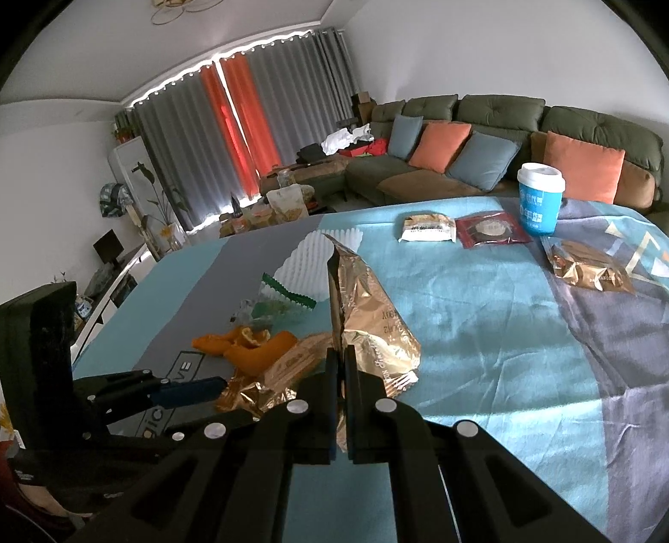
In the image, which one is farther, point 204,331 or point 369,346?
point 204,331

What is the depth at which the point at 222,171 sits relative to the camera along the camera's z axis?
3388mm

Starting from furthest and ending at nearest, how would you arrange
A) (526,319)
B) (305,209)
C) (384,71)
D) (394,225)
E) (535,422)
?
1. (384,71)
2. (305,209)
3. (394,225)
4. (526,319)
5. (535,422)

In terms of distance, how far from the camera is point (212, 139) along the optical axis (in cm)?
310.2

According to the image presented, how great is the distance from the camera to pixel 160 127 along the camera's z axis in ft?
8.976

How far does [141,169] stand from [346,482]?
151.28 inches

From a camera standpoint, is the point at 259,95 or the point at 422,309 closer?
the point at 422,309

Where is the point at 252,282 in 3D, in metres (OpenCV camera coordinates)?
(-0.097, 0.012, 0.301)

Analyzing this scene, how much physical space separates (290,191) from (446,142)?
3.599 feet

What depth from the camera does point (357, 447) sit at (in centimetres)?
5.8

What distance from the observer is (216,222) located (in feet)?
11.589

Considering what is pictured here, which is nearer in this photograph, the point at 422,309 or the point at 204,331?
the point at 422,309

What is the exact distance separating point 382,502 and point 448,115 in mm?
2133

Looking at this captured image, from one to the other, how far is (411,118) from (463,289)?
6.876 ft

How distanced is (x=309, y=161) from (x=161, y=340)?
2.784m

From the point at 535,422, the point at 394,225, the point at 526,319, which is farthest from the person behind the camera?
the point at 394,225

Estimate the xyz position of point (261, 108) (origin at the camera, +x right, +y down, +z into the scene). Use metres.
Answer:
(-1.017, -2.303, 3.066)

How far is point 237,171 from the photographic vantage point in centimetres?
344.5

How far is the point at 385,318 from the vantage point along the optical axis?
0.409 feet

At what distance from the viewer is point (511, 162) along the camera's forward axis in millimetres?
1095

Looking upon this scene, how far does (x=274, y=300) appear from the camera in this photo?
23.2cm

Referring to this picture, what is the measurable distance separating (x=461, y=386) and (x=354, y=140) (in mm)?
3013

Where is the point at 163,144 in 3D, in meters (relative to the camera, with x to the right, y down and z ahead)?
(-2.450, -1.889, 2.887)
